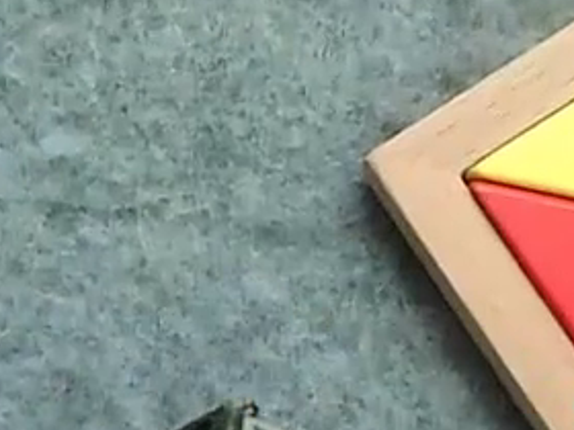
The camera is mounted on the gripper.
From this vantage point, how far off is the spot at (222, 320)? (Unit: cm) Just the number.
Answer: 13.6
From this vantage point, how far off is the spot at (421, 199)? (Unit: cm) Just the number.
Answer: 13.2
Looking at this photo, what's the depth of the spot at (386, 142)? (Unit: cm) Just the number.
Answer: 14.3
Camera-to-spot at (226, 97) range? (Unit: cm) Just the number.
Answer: 14.3
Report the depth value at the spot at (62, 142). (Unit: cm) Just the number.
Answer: 14.1
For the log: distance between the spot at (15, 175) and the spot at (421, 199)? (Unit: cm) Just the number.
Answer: 6.1
